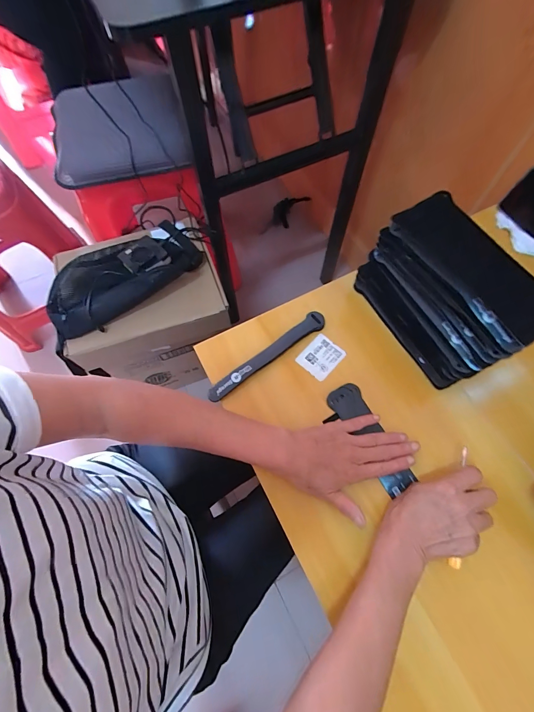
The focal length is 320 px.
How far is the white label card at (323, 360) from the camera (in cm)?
45.3
